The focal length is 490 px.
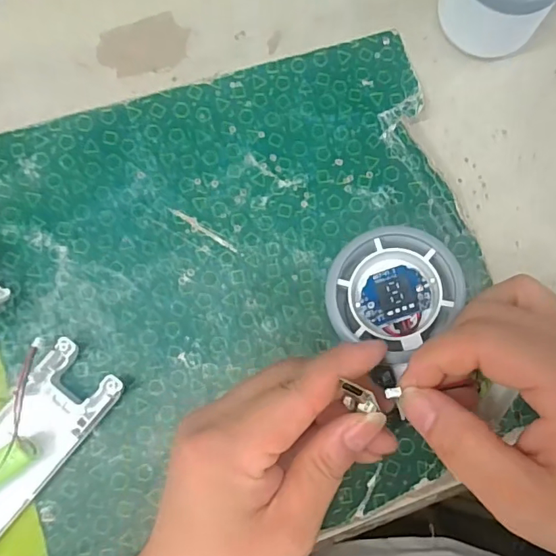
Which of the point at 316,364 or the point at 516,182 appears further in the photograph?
the point at 516,182

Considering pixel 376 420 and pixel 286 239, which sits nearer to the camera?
pixel 376 420

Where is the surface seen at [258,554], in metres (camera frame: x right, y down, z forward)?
(-0.006, 0.092, 0.160)

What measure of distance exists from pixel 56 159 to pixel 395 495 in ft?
0.807

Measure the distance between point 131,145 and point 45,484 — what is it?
17.6cm

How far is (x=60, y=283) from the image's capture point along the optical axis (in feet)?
0.882

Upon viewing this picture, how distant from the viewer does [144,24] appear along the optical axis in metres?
0.292

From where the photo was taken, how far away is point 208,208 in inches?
10.57

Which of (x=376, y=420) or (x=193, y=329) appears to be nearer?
(x=376, y=420)

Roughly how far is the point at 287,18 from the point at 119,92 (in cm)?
10.1

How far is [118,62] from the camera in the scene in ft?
0.941

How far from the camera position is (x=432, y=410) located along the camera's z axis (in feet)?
0.521

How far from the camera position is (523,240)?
249mm

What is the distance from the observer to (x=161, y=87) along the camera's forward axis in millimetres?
280

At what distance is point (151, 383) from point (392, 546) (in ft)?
0.608

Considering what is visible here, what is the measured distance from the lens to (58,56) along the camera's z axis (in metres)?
0.290

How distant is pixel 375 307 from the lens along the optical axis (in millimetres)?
202

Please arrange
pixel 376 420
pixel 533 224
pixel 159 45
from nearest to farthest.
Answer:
pixel 376 420
pixel 533 224
pixel 159 45

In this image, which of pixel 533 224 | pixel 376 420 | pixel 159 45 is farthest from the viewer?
pixel 159 45

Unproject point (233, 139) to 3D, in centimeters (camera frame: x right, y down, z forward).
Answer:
(-2.2, -7.5, 27.4)

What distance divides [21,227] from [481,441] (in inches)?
9.71

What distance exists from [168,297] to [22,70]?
0.483 ft

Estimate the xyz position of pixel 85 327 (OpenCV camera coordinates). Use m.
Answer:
(-0.096, 0.026, 0.264)
